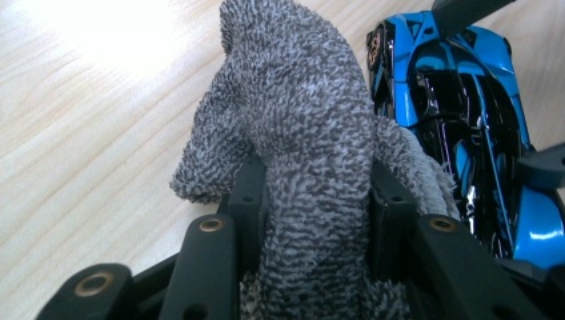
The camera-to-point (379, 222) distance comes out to 2.6 in.
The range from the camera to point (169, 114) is 5.7 in.
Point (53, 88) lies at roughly 5.8 in from the camera.
